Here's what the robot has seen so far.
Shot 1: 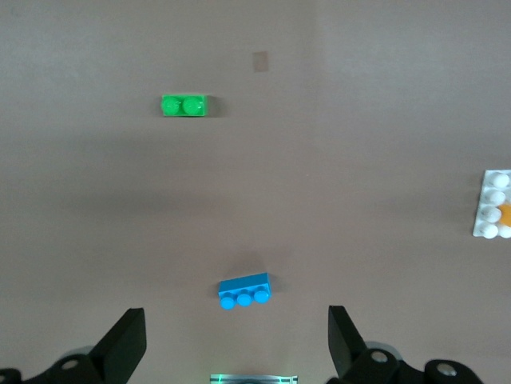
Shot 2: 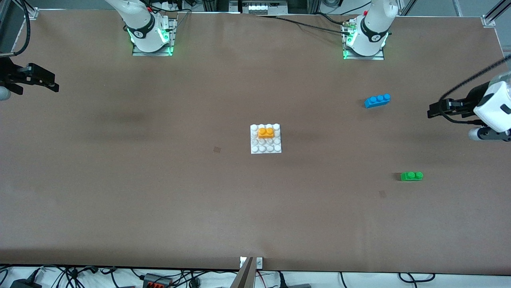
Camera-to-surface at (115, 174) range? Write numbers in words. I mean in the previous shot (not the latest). fifty-four centimetres
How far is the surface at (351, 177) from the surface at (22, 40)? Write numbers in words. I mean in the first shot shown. fifty-seven centimetres
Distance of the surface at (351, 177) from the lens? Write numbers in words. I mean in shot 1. fifty-five centimetres
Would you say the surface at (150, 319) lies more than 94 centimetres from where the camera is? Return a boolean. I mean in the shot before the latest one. false
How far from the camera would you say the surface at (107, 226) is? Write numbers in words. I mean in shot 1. fifty-seven centimetres
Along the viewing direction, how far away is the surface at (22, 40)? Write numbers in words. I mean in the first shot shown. forty-seven centimetres
